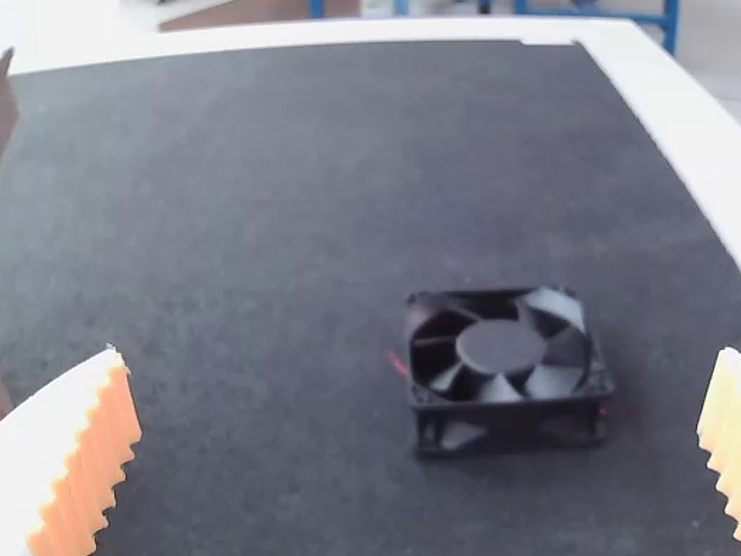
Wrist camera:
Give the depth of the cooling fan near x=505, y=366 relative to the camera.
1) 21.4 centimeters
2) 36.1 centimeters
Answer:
2
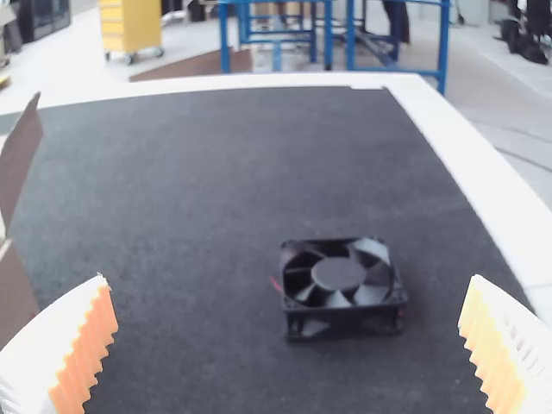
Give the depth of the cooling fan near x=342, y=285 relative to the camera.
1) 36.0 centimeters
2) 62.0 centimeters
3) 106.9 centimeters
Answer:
1
